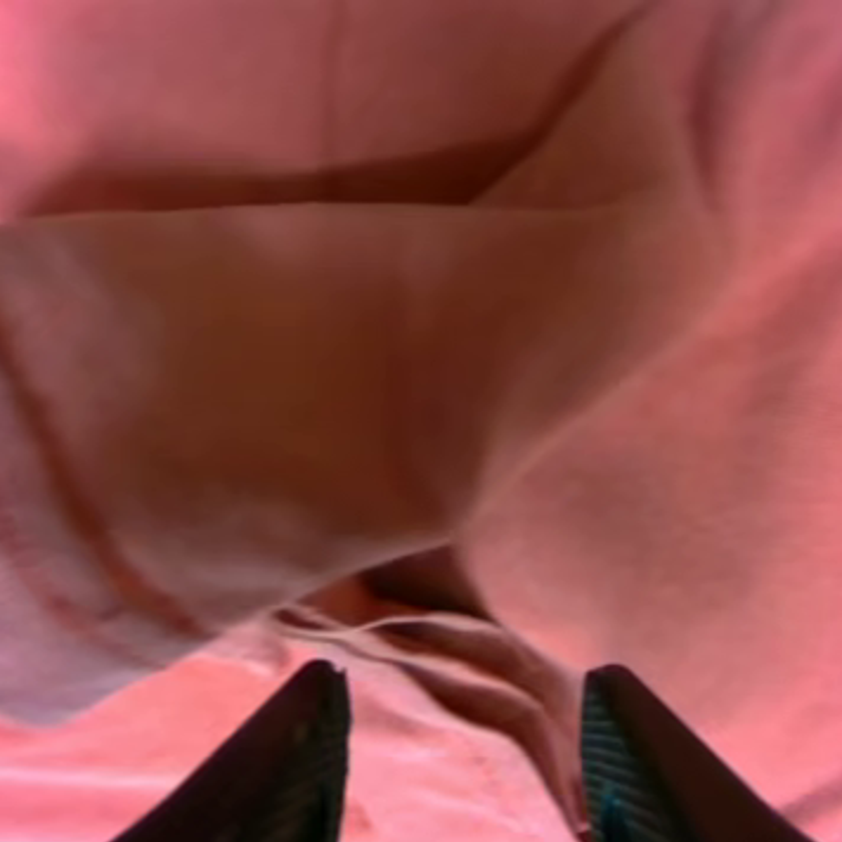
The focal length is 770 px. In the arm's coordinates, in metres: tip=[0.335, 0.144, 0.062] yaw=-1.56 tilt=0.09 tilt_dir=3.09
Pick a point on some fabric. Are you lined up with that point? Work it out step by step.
Fabric: at (481, 346)
Going straight down, the gripper lands at: (464, 429)
Gap right in the image ≈ 0.002 m
Gap up in the image ≈ 0.023 m
Image right, in the arm's axes = (cos(yaw), sin(yaw)) = (cos(-1.56), sin(-1.56)) = (0.011, -1.000)
Image up, in the arm's axes = (-sin(yaw), cos(yaw)) = (1.000, 0.011)
Move = gap right × image right + gap up × image up = 0.002 × (0.011, -1.000) + 0.023 × (1.000, 0.011) = (0.023, -0.002) m
Goal = tip + move = (0.335, 0.144) + (0.023, -0.002) = (0.358, 0.142) m
Length of the move = √(0.023² + (-0.002)²) = 0.023 m
Lined up (within 0.02 m)? 0.023 ≥ 0.02, so no
